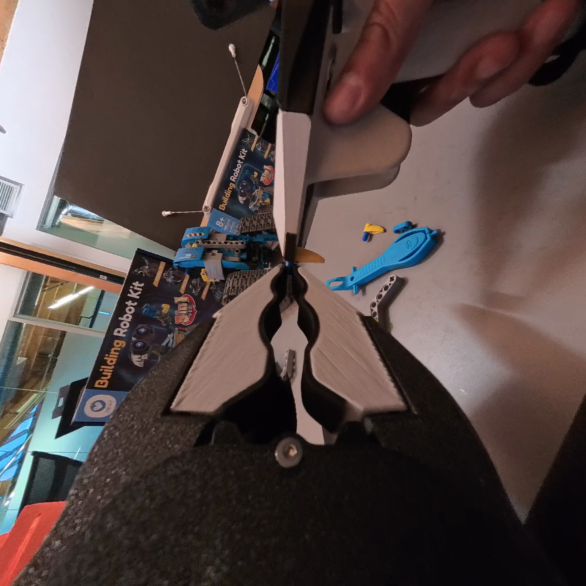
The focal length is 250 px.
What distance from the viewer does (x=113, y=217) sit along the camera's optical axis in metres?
0.48

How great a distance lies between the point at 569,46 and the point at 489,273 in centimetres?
10.4

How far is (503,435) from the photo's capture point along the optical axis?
0.11 metres

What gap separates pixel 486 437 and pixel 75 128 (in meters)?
0.70

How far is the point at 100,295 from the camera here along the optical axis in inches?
153.57

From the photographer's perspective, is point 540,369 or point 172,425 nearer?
point 172,425

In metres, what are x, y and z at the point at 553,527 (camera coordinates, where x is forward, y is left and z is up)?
(0.082, -0.087, -0.078)

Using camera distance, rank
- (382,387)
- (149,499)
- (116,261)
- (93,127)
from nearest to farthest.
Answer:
(149,499), (382,387), (93,127), (116,261)

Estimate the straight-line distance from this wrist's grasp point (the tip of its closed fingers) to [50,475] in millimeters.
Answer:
1380

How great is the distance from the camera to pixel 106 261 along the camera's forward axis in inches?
130.34

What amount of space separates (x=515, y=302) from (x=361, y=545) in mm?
132

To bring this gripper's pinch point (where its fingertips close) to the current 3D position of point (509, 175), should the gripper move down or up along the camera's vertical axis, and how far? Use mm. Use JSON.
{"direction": "up", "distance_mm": 53}

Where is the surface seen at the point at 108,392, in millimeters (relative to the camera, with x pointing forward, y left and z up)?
(444, 332, -179)

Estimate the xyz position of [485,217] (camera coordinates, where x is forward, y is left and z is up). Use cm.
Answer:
(14.6, -11.4, 4.5)

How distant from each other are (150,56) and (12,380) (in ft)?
16.39

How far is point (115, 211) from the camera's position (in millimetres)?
481

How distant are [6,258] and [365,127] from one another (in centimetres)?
295.6

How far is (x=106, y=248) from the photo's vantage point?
3.44 metres

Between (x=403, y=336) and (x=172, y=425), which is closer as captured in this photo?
(x=172, y=425)

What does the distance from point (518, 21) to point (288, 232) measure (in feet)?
0.41

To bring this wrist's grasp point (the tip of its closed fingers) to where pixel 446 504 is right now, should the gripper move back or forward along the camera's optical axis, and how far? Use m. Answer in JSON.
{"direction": "back", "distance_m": 0.108}

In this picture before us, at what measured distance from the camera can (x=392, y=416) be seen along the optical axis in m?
0.06

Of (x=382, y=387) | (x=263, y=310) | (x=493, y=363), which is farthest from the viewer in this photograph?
(x=493, y=363)

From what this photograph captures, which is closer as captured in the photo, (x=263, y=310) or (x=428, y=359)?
(x=263, y=310)

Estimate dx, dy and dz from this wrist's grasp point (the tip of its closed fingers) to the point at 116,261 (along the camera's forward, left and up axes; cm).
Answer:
(319.9, 241.1, 42.0)

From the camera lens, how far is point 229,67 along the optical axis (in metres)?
0.42

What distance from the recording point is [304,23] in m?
0.09
